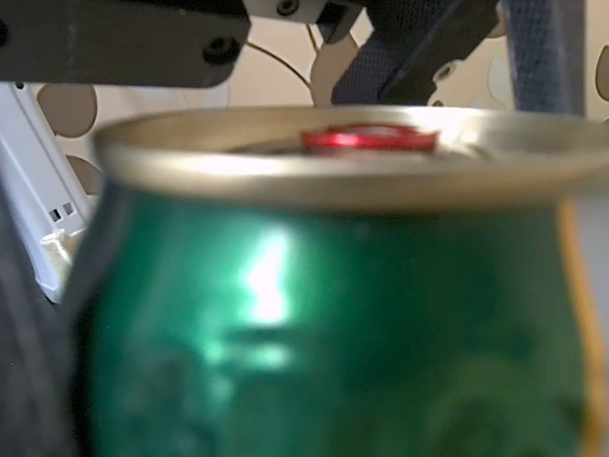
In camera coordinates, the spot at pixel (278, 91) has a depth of 67.3 cm.
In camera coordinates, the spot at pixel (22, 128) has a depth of 35.6 cm.
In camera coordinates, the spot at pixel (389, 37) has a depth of 10.9 cm.
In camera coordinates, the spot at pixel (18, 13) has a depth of 8.2 cm.
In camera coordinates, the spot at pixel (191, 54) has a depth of 10.1 cm.
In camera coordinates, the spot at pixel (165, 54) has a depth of 9.9 cm.
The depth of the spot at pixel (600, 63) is 66.8 cm.
